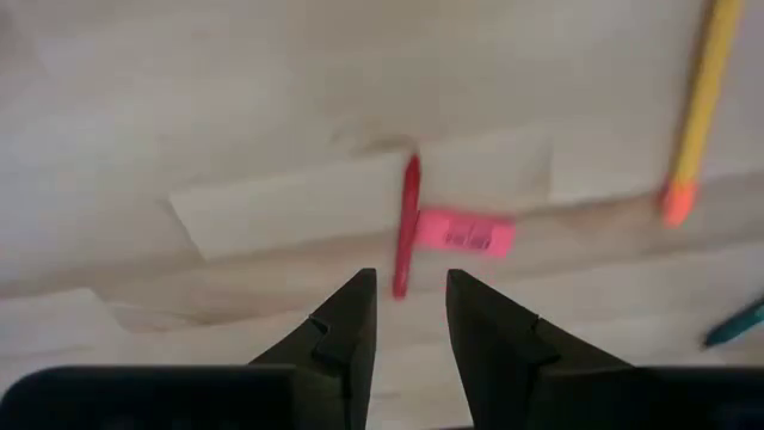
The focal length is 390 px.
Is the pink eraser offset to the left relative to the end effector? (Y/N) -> N
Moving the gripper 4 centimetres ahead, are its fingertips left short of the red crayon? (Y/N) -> Y
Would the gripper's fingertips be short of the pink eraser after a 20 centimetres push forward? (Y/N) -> N
